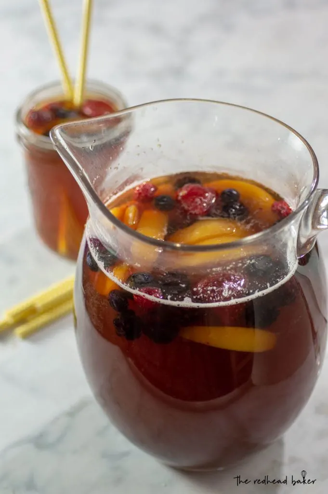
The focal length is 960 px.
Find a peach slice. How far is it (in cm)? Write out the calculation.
Location: (231, 337)
Endpoints: (180, 333), (275, 342)
Apparent size = √((275 - 180)² + (342 - 333)²) = 95 px
True size ≈ 5.8 cm
Depth = focal length · true size / apparent size = 960 · 5.8 / 95 = 58.6 cm
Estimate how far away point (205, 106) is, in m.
0.690
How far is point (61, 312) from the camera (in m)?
0.828
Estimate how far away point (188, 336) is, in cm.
58.4
